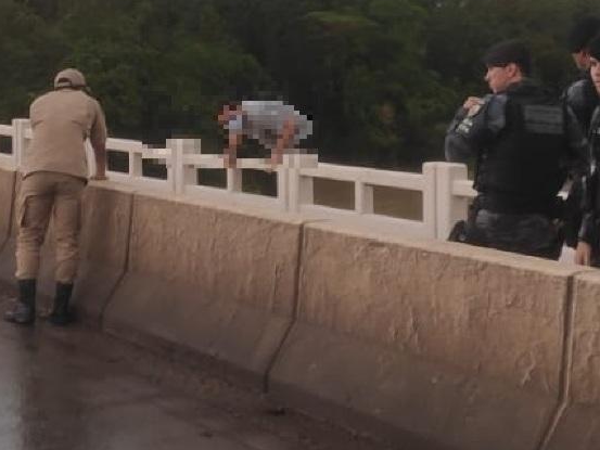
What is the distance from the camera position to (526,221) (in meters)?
6.53

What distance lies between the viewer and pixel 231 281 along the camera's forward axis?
7.79 metres

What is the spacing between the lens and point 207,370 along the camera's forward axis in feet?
25.4

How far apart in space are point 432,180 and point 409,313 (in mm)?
2639

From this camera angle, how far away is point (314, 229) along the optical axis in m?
7.07

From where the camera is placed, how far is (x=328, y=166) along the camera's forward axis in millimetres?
10433

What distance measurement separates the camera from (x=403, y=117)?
50065mm

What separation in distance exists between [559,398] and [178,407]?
236cm

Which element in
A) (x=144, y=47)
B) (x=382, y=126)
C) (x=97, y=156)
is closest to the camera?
(x=97, y=156)

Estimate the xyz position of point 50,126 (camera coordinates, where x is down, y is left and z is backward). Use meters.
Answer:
(-0.66, 1.68, -9.49)

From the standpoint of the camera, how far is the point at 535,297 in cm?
557

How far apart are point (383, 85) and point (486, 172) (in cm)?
4598

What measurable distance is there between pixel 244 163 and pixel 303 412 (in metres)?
5.39

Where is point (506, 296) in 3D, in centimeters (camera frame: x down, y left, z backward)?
(29, -84, -572)

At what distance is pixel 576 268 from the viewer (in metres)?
5.58

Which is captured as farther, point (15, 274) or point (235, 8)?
point (235, 8)

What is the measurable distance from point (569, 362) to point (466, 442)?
595 millimetres

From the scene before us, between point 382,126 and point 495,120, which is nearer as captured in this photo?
point 495,120

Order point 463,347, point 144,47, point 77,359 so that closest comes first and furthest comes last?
point 463,347 → point 77,359 → point 144,47

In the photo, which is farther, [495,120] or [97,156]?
[97,156]

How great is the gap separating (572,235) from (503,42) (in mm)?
925

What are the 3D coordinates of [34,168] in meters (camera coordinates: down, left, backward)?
(-0.38, 1.78, -9.44)

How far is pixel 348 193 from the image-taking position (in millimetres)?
41266
